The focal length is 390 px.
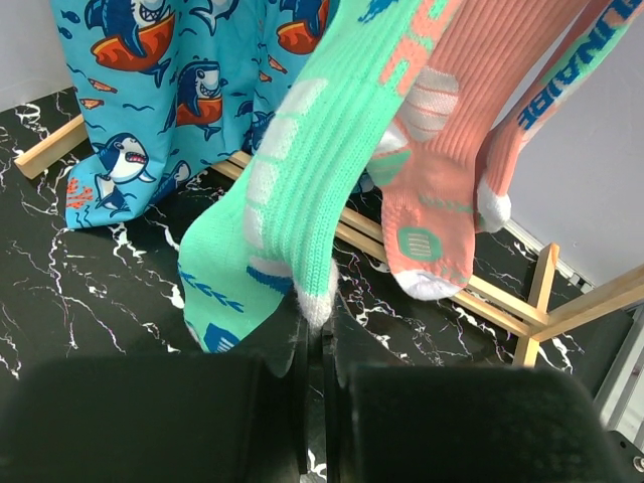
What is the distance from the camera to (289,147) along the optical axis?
0.342ft

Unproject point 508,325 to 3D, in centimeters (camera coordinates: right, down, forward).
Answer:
(21.2, 9.2, 44.7)

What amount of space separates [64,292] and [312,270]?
389mm

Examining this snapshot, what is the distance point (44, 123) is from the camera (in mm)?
490

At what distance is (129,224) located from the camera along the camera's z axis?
44.0 cm

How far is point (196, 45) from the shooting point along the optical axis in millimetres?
358

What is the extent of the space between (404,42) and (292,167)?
0.041 meters

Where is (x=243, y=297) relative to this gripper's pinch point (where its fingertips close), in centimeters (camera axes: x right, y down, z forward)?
(-3.0, 0.1, 0.5)

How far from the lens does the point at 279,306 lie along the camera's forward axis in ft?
0.377

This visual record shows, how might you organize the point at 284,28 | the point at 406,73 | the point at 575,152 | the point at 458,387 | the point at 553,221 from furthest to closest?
the point at 553,221
the point at 575,152
the point at 284,28
the point at 406,73
the point at 458,387

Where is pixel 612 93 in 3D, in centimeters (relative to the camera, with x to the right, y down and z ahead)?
(31.6, -16.6, 42.4)

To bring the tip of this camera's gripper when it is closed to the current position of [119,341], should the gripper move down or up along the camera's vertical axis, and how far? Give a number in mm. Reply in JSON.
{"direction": "down", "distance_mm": 74}

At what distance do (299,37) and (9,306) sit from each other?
1.202 feet

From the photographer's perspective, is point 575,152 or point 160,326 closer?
point 160,326

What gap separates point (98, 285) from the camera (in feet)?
1.311

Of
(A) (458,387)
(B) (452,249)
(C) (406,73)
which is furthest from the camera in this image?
(B) (452,249)

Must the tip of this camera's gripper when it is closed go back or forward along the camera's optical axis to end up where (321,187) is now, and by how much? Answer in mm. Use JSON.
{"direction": "back", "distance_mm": 50}

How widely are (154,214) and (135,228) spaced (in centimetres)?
2.7

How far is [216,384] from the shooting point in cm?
3.9

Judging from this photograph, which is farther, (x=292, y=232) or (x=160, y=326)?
(x=160, y=326)

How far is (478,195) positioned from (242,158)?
10.66 inches

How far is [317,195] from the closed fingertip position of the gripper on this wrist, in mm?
59

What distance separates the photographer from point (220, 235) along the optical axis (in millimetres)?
149

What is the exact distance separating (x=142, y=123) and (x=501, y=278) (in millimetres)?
441

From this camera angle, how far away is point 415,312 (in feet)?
1.472

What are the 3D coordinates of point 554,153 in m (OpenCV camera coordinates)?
(0.298, -0.118, 0.500)
